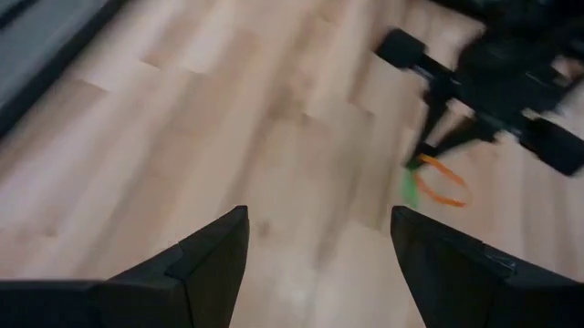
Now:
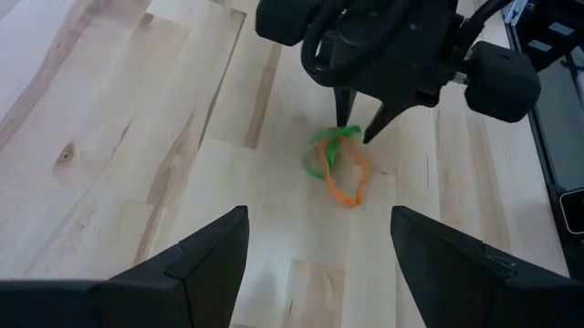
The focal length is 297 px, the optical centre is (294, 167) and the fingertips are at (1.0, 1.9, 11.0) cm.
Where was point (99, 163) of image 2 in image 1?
[284, 236]
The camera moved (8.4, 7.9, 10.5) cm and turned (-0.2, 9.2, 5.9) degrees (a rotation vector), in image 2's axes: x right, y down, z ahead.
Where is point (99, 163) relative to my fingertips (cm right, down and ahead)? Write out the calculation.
In image 1: (284, 236)
Lens distortion: small
Corrected for the turn = (284, 236) rotated by (0.2, -9.2, -5.9) degrees = (243, 239)
Parallax in x = 243 - 99 = 144 px
Pixels from centre = 243 - 294 = -51 px
Depth = (focal length × move right - pixels from centre × move ahead) / parallax = (297 × 8.4 - (-51) × 10.5) / 144 = (2494.8 - (-535.5)) / 144 = 3030.3 / 144 = 21.0 cm
Right of the camera ≈ -14.0 cm
Down from the camera ≈ -0.3 cm
Offset = (right, down, depth) - fingertips = (-14.0, -0.3, 21.0) - (1.0, 1.9, 11.0) = (-15.0, -2.2, 10.0) cm
Between the fingers? no
